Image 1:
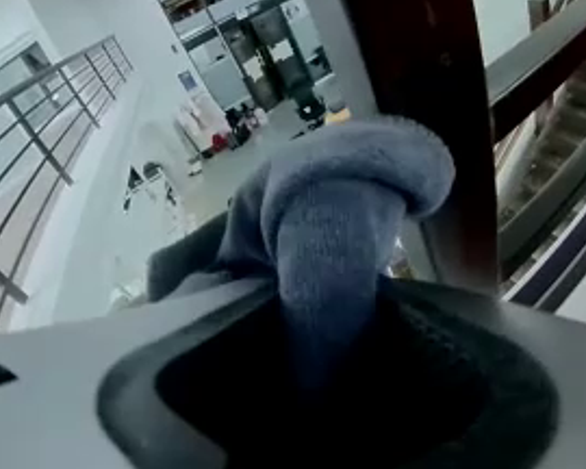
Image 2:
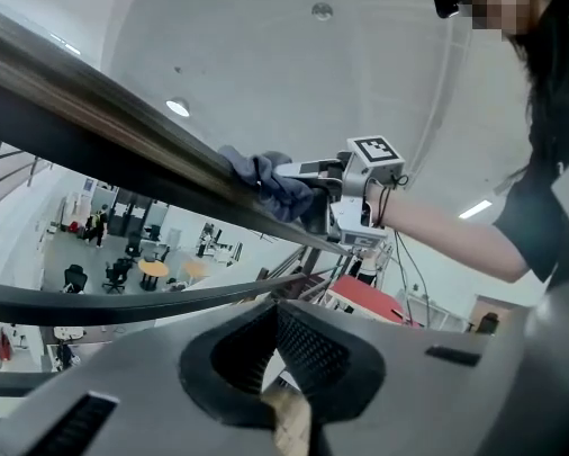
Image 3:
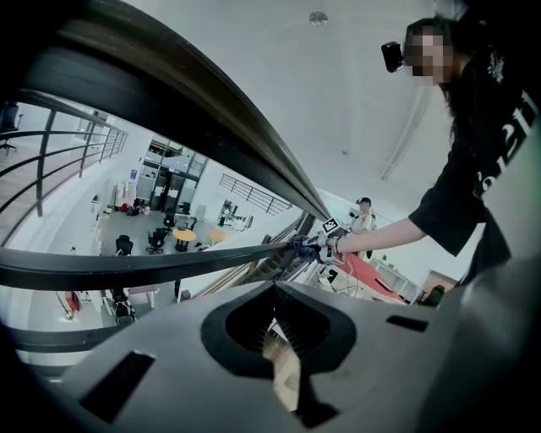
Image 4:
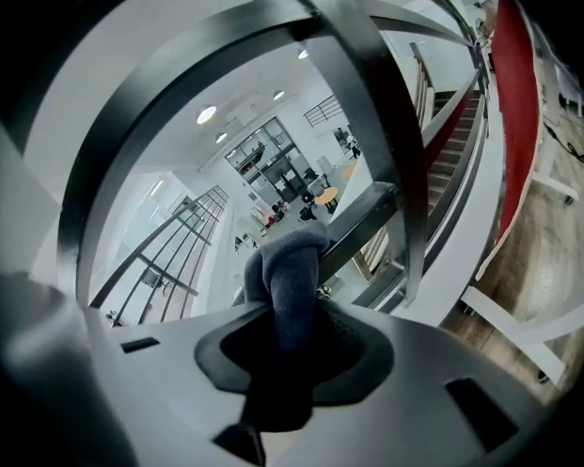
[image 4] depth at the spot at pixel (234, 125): 17.4 feet
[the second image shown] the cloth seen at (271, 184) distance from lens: 0.8 feet
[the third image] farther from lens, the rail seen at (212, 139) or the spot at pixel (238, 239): The spot at pixel (238, 239)
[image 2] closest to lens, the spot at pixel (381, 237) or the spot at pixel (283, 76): The spot at pixel (381, 237)
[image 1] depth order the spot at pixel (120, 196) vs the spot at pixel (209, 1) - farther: The spot at pixel (209, 1)
